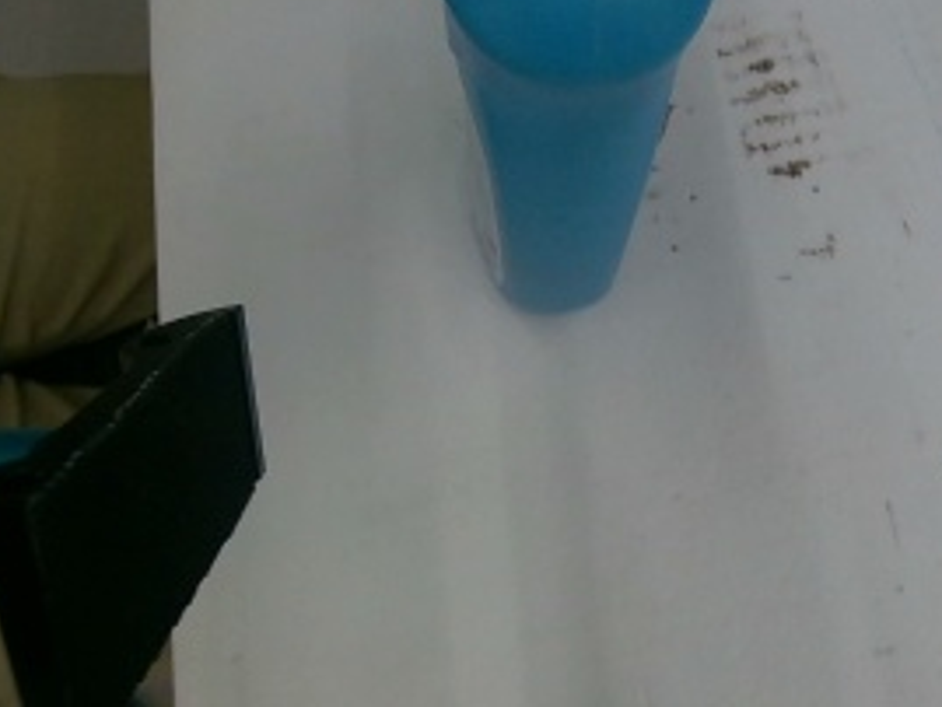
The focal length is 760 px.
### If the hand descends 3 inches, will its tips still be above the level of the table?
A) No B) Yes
B)

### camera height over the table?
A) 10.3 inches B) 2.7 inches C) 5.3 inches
A)

